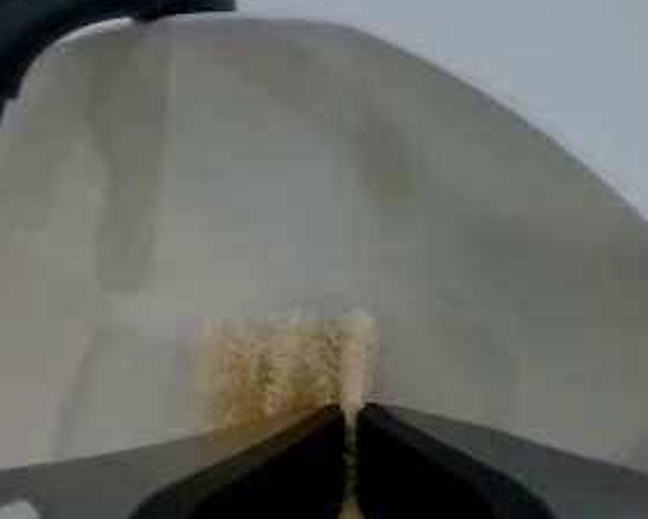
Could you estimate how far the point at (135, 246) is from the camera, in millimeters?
145 millimeters
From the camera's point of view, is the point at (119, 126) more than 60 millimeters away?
yep
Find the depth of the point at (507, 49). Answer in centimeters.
15.1 centimeters
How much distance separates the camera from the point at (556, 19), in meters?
0.130 meters
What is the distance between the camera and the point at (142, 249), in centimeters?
14.5 centimeters
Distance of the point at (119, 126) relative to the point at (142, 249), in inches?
2.0 inches
